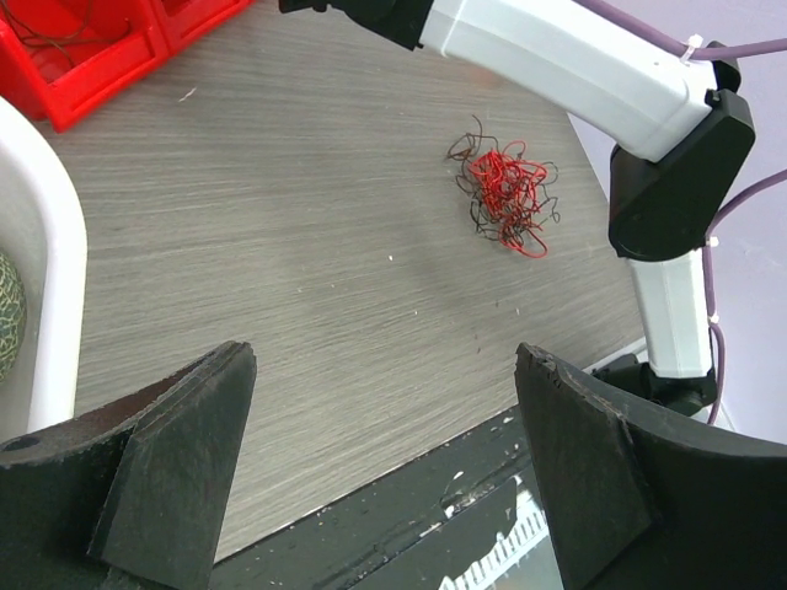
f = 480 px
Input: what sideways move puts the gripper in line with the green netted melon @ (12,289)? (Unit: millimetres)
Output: left by 180 mm
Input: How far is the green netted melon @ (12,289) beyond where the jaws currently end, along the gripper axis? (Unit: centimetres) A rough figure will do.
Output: approximately 7 cm
